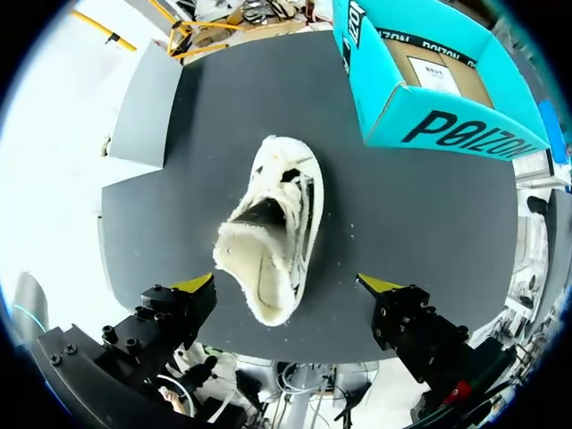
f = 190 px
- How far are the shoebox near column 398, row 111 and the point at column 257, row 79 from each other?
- around 26.8 cm
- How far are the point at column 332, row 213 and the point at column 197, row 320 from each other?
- around 22.6 cm
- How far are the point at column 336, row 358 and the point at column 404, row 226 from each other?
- around 26.3 cm
